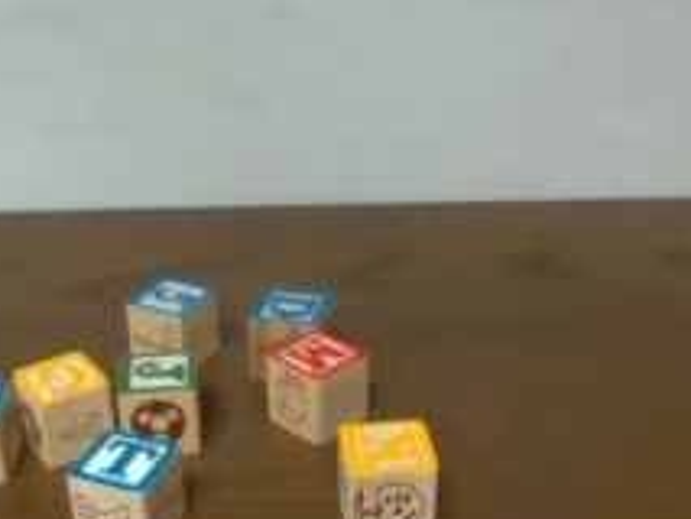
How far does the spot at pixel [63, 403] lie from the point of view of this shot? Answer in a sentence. It's 389 mm away.
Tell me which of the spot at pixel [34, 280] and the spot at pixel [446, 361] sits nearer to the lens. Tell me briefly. The spot at pixel [446, 361].
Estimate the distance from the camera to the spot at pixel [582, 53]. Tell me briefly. Roughly 596 mm from the viewpoint.
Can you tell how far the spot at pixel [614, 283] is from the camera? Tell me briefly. Estimated at 538 mm.
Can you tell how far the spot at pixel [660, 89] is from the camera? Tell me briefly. Maybe 606 mm.
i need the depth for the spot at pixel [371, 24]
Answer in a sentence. I'd estimate 588 mm.
